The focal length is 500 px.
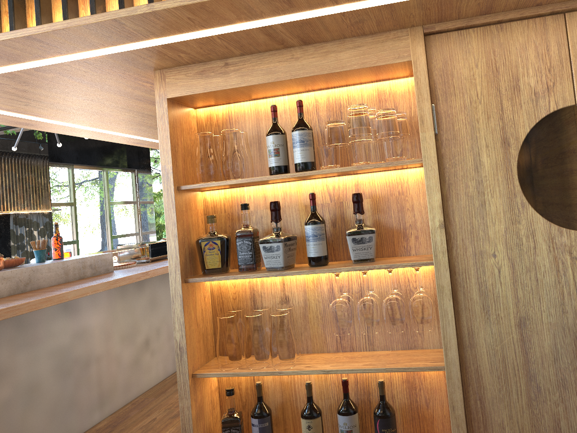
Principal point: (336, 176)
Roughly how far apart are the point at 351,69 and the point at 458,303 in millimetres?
954

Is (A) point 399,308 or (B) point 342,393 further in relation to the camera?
(B) point 342,393

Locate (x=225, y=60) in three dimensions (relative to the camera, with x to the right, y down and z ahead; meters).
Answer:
(-0.45, -0.47, 2.01)

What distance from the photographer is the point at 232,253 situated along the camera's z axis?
7.31 ft

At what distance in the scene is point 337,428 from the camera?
2103mm

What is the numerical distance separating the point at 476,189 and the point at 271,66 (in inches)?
36.1

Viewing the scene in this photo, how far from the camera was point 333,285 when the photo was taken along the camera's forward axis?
2128mm

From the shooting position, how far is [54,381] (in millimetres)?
3272

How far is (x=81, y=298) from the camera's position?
11.8 feet

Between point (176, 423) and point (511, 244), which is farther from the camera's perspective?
point (176, 423)

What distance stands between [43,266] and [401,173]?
8.42 ft

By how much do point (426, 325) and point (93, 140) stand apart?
9548mm

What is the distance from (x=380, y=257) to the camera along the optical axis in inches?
82.4

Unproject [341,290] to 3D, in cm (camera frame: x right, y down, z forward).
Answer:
(2, 48, 212)

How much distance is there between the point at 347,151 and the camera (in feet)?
7.01

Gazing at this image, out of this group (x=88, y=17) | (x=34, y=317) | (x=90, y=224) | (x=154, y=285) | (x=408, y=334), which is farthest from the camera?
(x=90, y=224)

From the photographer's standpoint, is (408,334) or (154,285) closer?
(408,334)

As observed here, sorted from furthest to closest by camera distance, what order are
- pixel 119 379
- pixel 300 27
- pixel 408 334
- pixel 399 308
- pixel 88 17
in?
1. pixel 119 379
2. pixel 408 334
3. pixel 399 308
4. pixel 300 27
5. pixel 88 17

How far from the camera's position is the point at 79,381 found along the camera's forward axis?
3.48 m

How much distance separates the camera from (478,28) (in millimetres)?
1831

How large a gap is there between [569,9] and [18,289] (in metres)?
3.32

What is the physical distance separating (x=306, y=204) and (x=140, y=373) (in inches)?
115

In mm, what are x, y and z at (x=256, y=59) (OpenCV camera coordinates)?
(-318, -464, 1984)
